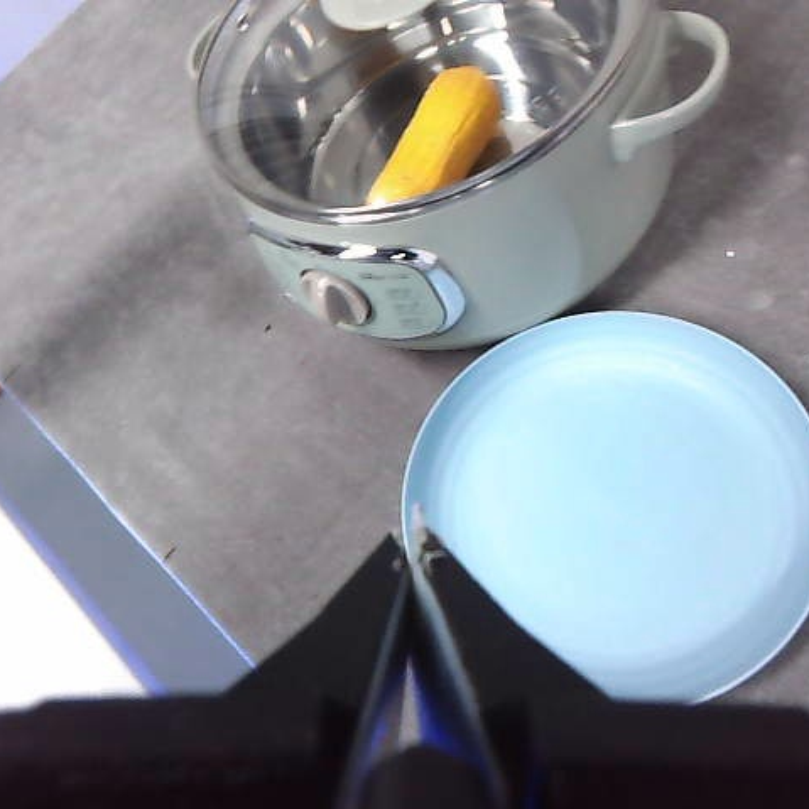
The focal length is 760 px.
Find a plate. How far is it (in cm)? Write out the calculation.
Location: (618, 509)
Endpoints: (468, 369), (807, 617)
Apparent size = sqrt((807 - 468)**2 + (617 - 369)**2) = 420 px
True size ~ 19.9 cm
Depth = focal length * true size / apparent size = 760 * 19.9 / 420 = 36.0 cm
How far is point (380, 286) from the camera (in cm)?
37.0
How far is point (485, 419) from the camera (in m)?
0.42
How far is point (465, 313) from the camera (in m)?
0.39
